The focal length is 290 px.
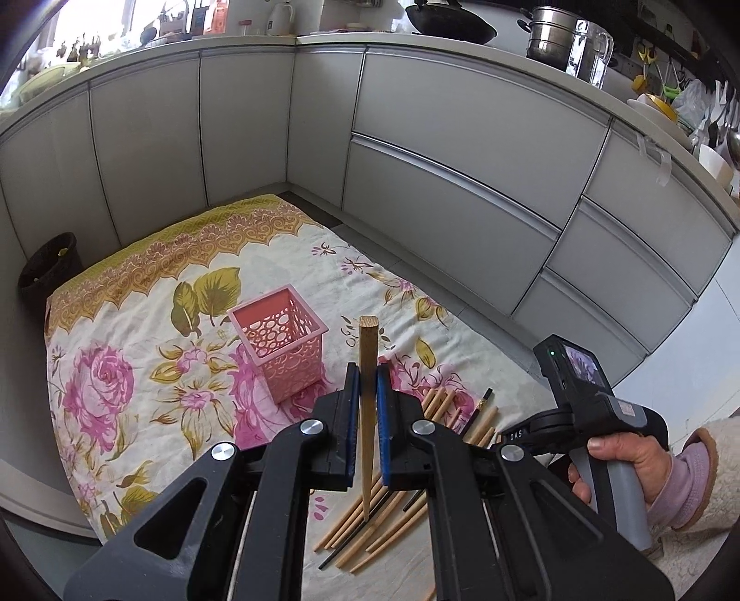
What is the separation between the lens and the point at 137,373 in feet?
0.91

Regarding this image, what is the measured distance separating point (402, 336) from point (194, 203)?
3.296ft

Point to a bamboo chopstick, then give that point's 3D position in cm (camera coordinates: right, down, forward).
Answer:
[368, 352], at (-0.1, 1.9, 11.2)

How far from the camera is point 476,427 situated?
0.32m

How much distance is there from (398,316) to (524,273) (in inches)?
18.76

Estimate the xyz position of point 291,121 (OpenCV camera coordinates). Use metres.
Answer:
(-0.335, -0.772, 1.008)

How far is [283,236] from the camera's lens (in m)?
0.52

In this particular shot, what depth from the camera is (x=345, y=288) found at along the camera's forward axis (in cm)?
45.5

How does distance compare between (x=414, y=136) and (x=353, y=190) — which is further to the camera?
(x=353, y=190)

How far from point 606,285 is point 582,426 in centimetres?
60.0

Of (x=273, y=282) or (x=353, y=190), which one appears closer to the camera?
(x=273, y=282)

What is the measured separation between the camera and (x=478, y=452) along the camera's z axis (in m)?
0.07

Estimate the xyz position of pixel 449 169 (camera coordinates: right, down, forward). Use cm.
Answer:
(21.7, -36.6, 70.5)

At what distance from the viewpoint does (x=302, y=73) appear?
0.83m

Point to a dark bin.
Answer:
(51, 267)

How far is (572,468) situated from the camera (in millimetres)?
160

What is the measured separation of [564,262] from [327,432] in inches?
29.17

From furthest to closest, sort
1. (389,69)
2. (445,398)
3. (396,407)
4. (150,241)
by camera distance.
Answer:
(389,69) → (150,241) → (445,398) → (396,407)

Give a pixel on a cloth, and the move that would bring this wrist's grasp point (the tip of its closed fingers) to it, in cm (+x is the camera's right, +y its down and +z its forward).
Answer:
[402, 511], offset (3.3, 18.0, 10.6)

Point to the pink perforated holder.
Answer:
(280,344)

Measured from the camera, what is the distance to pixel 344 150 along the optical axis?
2.997 ft
